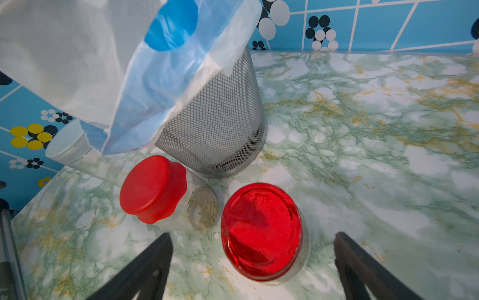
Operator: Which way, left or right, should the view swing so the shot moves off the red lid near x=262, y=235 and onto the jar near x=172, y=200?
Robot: Left.
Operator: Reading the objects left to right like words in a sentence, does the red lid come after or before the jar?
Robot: After.
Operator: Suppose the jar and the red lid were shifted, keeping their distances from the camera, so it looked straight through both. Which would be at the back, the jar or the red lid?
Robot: The jar.
